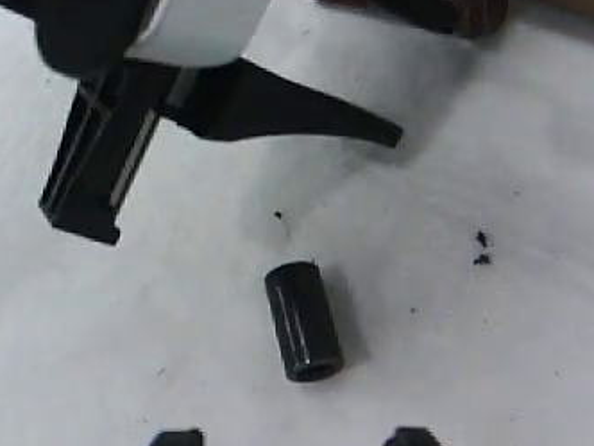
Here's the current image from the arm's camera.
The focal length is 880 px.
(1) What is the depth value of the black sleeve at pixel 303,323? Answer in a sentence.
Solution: Along the camera's viewing axis, the black sleeve at pixel 303,323 is 26.4 centimetres out.
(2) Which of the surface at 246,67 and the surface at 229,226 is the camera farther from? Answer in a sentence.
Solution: Between the surface at 229,226 and the surface at 246,67, the one that lies farther from the camera is the surface at 229,226.
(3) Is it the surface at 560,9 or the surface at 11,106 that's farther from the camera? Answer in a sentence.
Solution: Of the surface at 560,9 and the surface at 11,106, the one with the larger depth is the surface at 11,106.
